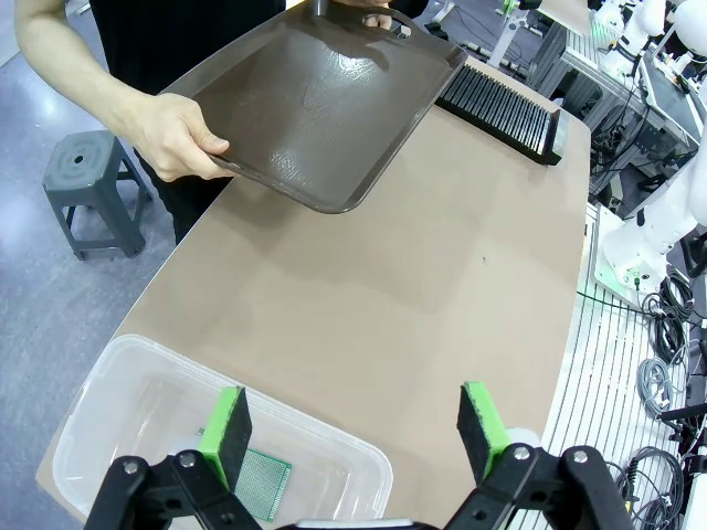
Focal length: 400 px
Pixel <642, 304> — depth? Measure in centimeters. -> 79.3cm
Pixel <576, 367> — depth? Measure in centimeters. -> 71.2cm
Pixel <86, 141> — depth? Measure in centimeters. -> 109.1cm
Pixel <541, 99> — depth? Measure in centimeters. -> 84.6cm
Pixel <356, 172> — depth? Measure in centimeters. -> 42.6cm
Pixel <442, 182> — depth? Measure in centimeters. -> 66.5cm
